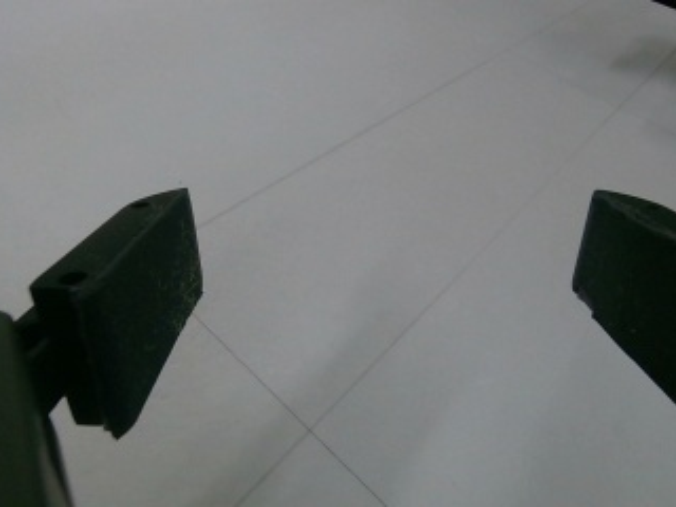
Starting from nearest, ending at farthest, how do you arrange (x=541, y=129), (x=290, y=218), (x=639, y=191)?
(x=290, y=218) → (x=639, y=191) → (x=541, y=129)

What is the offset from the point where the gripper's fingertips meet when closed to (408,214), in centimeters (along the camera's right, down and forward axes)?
(2.3, -1.4, 10.6)

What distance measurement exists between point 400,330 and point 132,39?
0.238 meters

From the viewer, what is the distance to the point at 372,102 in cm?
27.0

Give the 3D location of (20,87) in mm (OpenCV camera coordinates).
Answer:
(-157, -82, 233)

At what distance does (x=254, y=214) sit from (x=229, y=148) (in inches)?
1.80

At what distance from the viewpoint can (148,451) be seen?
135 mm

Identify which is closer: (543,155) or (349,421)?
(349,421)

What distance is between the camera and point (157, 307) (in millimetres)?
84

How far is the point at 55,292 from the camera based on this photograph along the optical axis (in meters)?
0.065

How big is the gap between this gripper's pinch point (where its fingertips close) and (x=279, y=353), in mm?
72

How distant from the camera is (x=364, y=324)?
0.172 meters

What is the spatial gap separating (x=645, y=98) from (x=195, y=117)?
1.028 feet

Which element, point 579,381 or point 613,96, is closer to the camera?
point 579,381

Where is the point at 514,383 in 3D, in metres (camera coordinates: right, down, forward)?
(0.065, 0.048, 0.164)

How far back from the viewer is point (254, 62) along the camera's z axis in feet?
0.916

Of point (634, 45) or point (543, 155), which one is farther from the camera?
point (634, 45)

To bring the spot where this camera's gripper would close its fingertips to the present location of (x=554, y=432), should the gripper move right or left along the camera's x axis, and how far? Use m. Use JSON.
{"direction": "right", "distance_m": 0.065}

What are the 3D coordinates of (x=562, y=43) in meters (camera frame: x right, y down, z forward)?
(0.185, -0.173, 0.366)

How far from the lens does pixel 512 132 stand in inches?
10.67

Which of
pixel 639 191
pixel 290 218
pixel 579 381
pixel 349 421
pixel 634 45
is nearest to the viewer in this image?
pixel 349 421

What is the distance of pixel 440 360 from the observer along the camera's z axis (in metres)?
0.166

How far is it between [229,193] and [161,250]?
0.125 m

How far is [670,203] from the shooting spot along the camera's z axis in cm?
24.6

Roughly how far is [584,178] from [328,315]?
0.175 m

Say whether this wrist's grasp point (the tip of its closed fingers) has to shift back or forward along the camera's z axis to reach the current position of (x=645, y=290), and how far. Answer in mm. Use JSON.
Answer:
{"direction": "back", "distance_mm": 30}

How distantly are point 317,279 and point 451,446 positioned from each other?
0.077 meters
